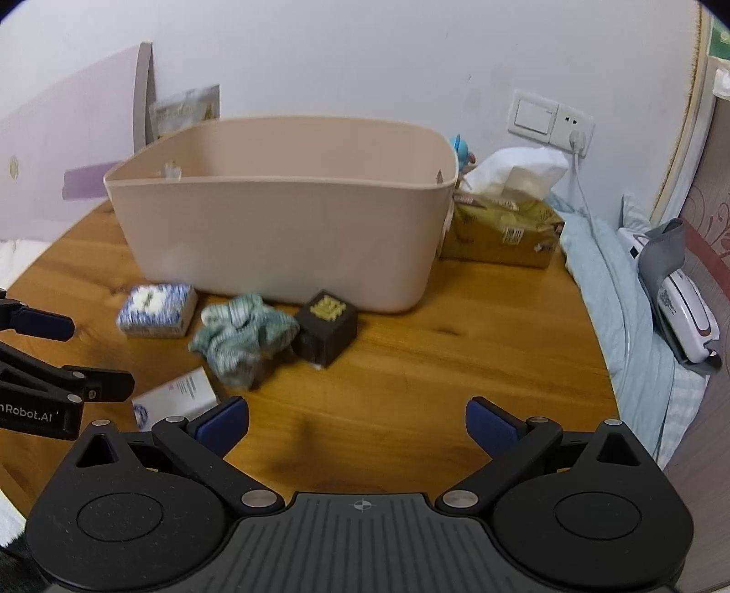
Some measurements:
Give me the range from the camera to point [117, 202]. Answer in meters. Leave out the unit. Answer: 0.214
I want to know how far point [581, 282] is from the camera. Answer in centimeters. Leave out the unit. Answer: 33.4
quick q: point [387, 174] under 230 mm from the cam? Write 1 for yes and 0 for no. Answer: 0
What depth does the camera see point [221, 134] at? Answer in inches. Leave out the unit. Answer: 13.7
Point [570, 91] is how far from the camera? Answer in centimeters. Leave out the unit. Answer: 43.8
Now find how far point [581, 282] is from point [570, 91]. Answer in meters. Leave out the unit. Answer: 0.419
